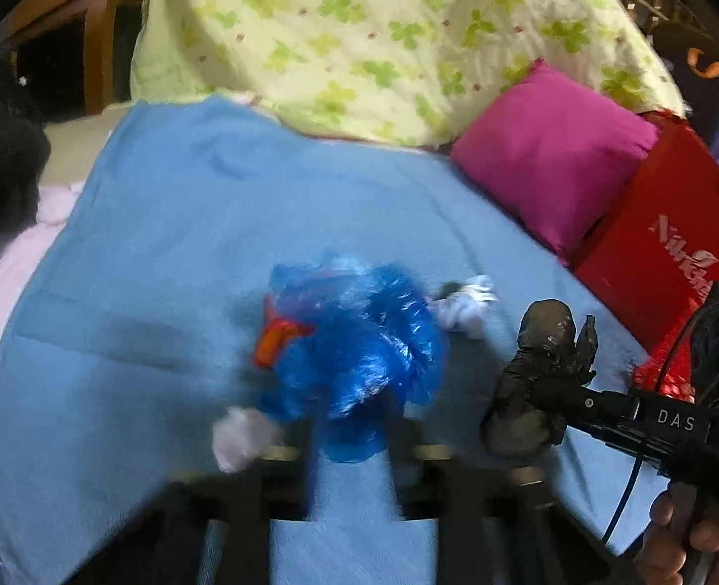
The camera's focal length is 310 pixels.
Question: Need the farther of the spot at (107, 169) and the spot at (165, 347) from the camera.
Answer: the spot at (107, 169)

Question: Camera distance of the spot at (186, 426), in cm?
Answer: 15.1 cm

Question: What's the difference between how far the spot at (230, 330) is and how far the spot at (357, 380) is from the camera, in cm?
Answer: 9.7 cm

